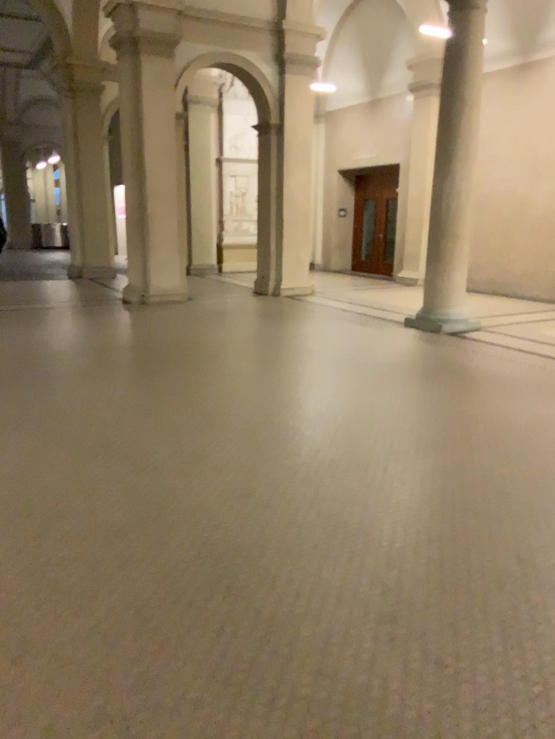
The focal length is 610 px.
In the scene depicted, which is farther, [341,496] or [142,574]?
[341,496]

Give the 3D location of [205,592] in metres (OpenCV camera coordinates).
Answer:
(-0.29, 0.93, 2.45)

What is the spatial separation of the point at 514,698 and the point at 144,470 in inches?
91.0

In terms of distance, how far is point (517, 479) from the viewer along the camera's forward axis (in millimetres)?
3547

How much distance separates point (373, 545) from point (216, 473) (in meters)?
1.11

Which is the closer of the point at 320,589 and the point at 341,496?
the point at 320,589

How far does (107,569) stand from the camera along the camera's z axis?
103 inches

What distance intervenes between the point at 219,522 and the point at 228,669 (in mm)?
1012

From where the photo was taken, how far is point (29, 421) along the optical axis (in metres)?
4.41

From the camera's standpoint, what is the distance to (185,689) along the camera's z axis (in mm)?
1946

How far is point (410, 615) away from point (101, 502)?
169 cm

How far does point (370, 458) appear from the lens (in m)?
3.81

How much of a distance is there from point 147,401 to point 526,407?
3.05 meters

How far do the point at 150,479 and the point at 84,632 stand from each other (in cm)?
132

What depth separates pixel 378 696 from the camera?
1935mm

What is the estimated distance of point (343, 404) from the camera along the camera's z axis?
4867 mm

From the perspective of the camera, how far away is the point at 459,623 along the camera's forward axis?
2289 millimetres

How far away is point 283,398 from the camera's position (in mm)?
4980

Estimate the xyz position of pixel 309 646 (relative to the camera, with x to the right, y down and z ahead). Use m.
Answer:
(0.12, 1.01, 2.15)

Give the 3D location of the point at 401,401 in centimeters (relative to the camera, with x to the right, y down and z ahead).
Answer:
(103, 33, 496)
